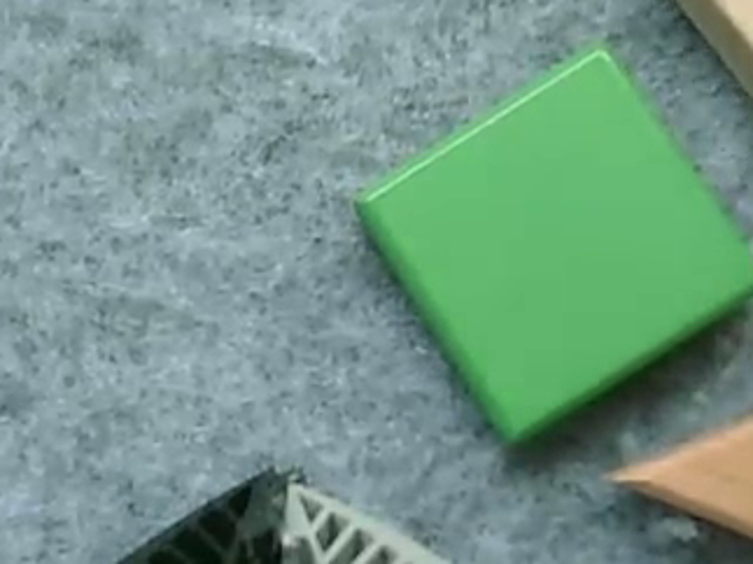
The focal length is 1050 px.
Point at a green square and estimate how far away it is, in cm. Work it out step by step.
Pixel: (560, 241)
Edges: (427, 328), (686, 161)
Apparent span = √((686 − 427)² + (328 − 161)²) = 308 px
Real span ≈ 3.5 cm
Distance = focal length × real span / apparent span = 1050 × 3.5 / 308 = 11.9 cm
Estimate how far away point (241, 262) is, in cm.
13.5
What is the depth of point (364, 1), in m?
0.135
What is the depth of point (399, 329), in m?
0.133
